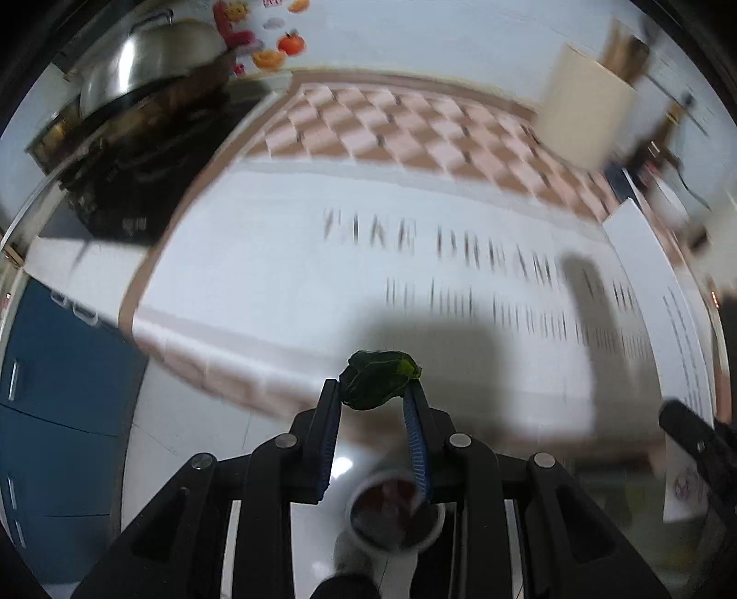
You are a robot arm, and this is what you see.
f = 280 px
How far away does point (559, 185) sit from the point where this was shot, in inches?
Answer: approximately 13.2 in
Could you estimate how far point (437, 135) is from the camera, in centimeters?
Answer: approximately 36.8 cm
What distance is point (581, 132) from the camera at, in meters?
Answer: approximately 0.300 m
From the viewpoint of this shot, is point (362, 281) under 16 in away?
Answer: yes
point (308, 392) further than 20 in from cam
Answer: no
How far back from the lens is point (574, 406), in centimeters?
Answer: approximately 20.8 cm
